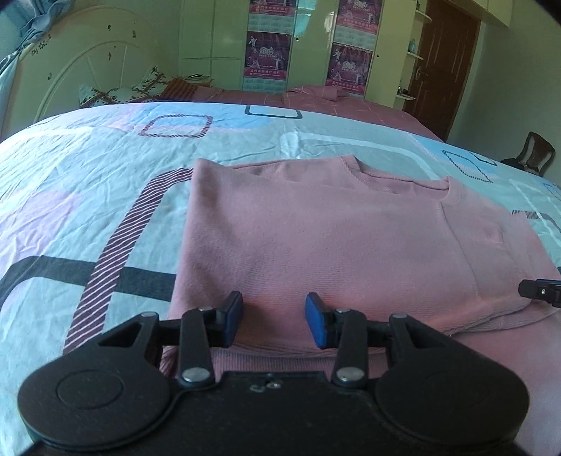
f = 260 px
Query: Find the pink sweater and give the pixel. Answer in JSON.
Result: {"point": [316, 239]}
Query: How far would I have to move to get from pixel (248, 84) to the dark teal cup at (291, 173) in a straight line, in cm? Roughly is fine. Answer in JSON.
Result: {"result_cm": null}
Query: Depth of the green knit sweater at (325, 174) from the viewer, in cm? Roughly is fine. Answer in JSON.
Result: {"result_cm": null}
